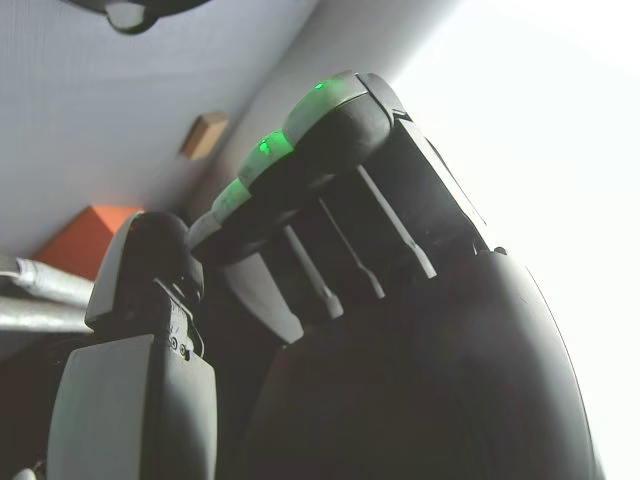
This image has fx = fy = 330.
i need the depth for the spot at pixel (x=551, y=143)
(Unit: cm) 32
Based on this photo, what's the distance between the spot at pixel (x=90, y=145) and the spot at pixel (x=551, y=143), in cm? 41
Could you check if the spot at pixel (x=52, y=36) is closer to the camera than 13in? yes
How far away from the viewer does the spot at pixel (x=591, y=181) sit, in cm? 32
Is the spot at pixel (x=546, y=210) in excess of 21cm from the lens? yes
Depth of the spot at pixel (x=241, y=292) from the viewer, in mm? 547
